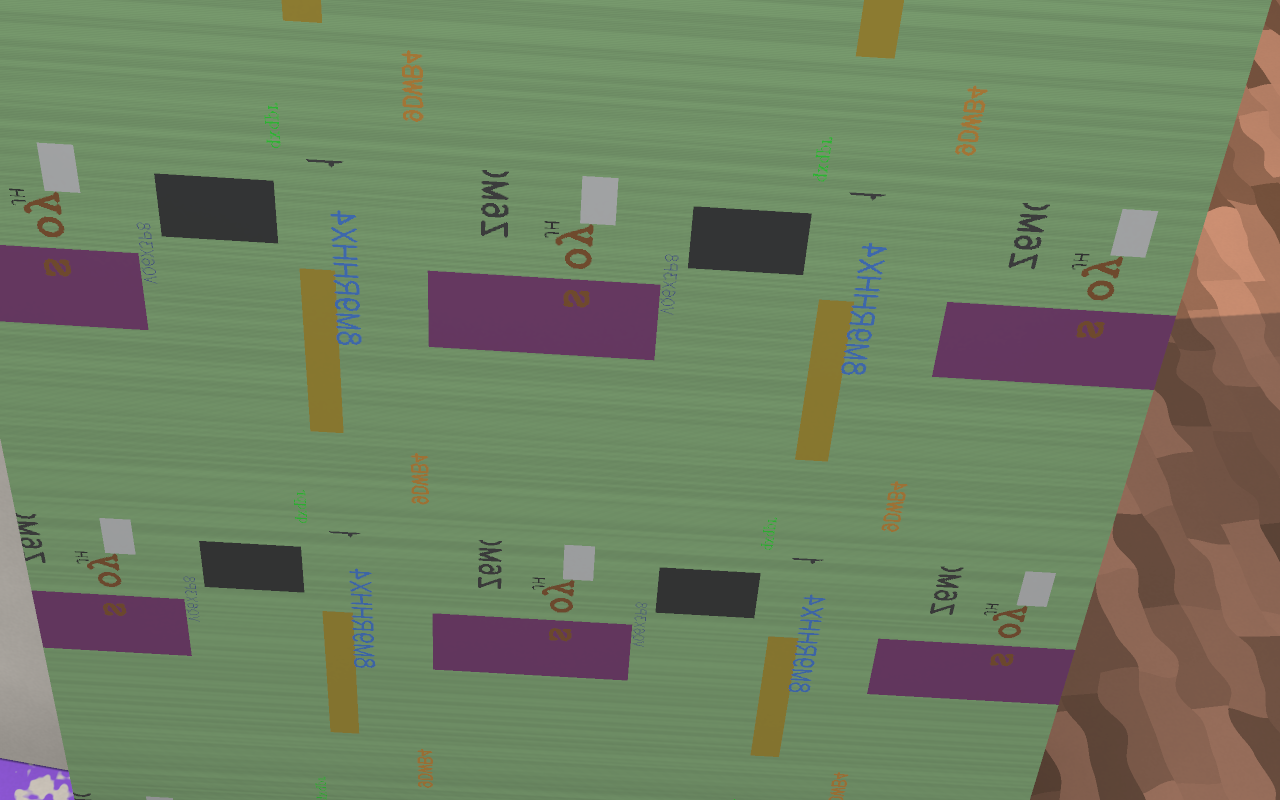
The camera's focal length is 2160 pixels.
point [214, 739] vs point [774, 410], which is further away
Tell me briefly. Point [214, 739], it's more distant.
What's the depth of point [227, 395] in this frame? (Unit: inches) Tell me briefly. 14.8in.
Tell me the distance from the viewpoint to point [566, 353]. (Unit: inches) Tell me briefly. I'd say 14.5in.
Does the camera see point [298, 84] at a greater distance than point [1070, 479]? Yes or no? no
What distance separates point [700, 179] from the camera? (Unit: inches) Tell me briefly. It's about 13.4in away.
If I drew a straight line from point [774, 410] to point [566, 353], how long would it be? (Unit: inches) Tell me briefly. roughly 1.5in
